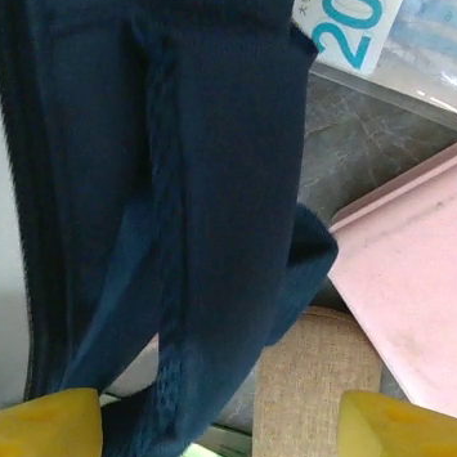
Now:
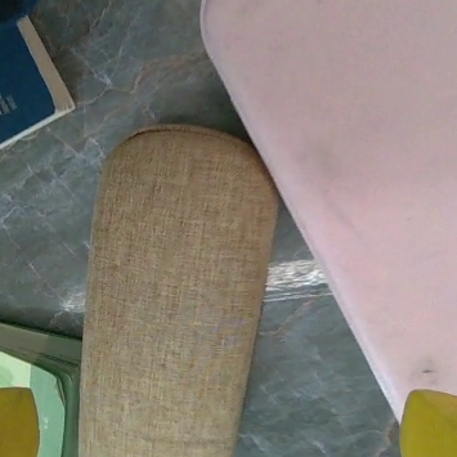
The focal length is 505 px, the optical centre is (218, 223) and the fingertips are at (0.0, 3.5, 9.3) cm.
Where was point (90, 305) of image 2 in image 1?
[257, 424]
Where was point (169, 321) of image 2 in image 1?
[310, 439]
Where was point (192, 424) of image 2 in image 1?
out of view
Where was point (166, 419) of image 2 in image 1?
out of view
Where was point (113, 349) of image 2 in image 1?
[274, 454]
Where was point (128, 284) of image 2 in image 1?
[282, 413]
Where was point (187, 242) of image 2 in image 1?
[320, 390]
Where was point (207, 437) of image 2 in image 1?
out of view
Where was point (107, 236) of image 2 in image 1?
[267, 382]
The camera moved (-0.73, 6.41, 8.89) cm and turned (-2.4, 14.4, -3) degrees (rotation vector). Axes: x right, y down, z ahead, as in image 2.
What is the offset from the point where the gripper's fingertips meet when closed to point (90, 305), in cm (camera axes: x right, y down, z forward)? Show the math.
Same point in image 1: (257, 424)
Lens distortion: small
Corrected for the turn = (257, 424) rotated by (2.4, -14.4, 3) degrees = (119, 401)
Disparity in y = 401 - 305 = 96 px
Pixels from centre = 401 - 223 = 178 px
Depth = (focal length × move down - pixels from centre × move ahead) / disparity = (505 × 6.41 - 178 × 8.89) / 96 = (3237.05 - 1582.42) / 96 = 1654.63 / 96 = 17.2 cm
Right of the camera = (x - centre x) × depth / focal length = (90 - 218) × 17.2 / 505 = -4.4 cm
Down from the camera = (y - centre y) × depth / focal length = (305 - 223) × 17.2 / 505 = 2.8 cm
Offset = (right, down, depth) - fingertips = (-4.4, 2.8, 17.2) - (0.0, 3.5, 9.3) = (-4.4, -0.7, 7.9) cm
Between the fingers? no
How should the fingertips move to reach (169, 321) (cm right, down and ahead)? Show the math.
Same point in image 1: (310, 439)
Lens distortion: small
Corrected for the turn = (310, 439) rotated by (2.4, -14.4, 3) degrees = (171, 413)
Disparity in y = 413 - 321 = 92 px
Pixels from centre = 413 - 223 = 190 px
Depth = (focal length × move down - pixels from centre × move ahead) / disparity = (505 × 6.41 - 190 × 8.89) / 92 = (3237.05 - 1689.1) / 92 = 1547.95 / 92 = 16.8 cm
Right of the camera = (x - centre x) × depth / focal length = (169 - 218) × 16.8 / 505 = -1.6 cm
Down from the camera = (y - centre y) × depth / focal length = (321 - 223) × 16.8 / 505 = 3.3 cm
Offset = (right, down, depth) - fingertips = (-1.6, 3.3, 16.8) - (0.0, 3.5, 9.3) = (-1.6, -0.2, 7.5) cm
Between the fingers? no
